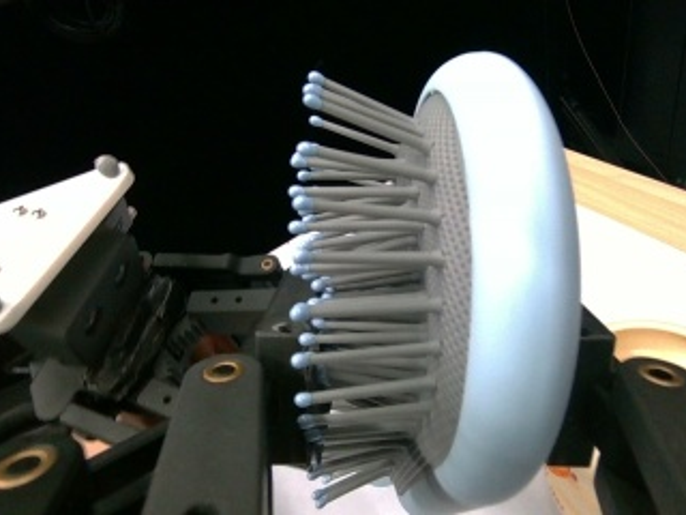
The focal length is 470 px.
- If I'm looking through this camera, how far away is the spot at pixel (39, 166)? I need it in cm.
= 85.3
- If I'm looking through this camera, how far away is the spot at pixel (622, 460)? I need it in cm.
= 6.9
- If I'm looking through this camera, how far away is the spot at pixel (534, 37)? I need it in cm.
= 126.1
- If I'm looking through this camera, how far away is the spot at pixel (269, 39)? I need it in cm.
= 94.5
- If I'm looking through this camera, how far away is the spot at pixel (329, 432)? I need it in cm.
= 8.1
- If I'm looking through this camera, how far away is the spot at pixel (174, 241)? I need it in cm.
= 103.3
